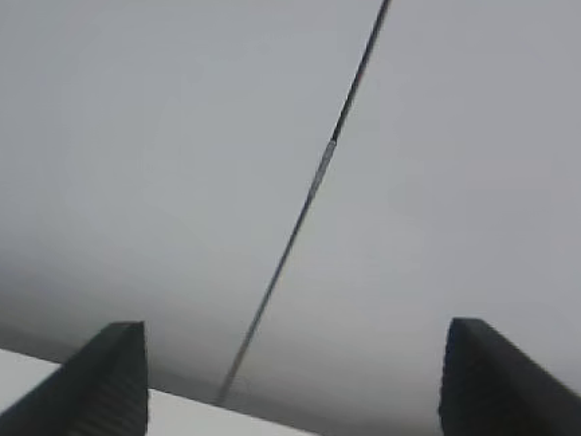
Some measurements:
Q: How far is the spot at pixel (x=243, y=342) from me, looking through this camera (cm)?
A: Approximately 56.0 cm
Q: Estimate the camera's range to the spot at pixel (x=167, y=369). Report lengths in cm.
A: Approximately 58.8 cm
Q: Distance of the spot at pixel (x=156, y=149) from the lens (cm)?
A: Approximately 43.9 cm
Q: What's the spatial distance between the spot at pixel (x=536, y=117) and the spot at pixel (x=156, y=149) (cm)?
A: Approximately 23.2 cm
Q: How far back from the lens is the spot at pixel (x=536, y=117) (cm)?
A: Approximately 40.4 cm
Q: What's the range from the camera to the spot at pixel (x=315, y=7) (cm)?
A: Approximately 36.9 cm
Q: Range to the spot at pixel (x=57, y=328) (cm)?
A: Approximately 56.2 cm
Q: Let me check the distance from the spot at pixel (x=57, y=328) to the spot at pixel (x=243, y=342). Report lengths in cm.
A: Approximately 14.9 cm
